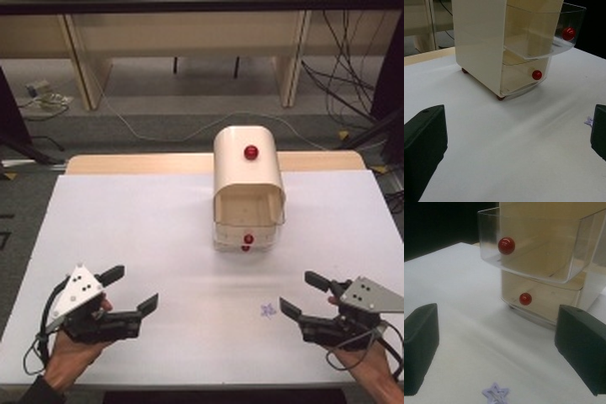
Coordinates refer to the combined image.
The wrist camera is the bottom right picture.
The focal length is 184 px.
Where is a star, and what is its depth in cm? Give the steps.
Pixel: (496, 393)
Edges: (481, 392), (508, 392)
Size in the image = 508 - 481 = 27 px
True size ~ 3.0 cm
Depth = focal length * true size / size in the image = 184 * 3.0 / 27 = 20.4 cm
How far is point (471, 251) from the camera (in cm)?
60.1
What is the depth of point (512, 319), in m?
0.31
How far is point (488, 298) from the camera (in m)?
0.36
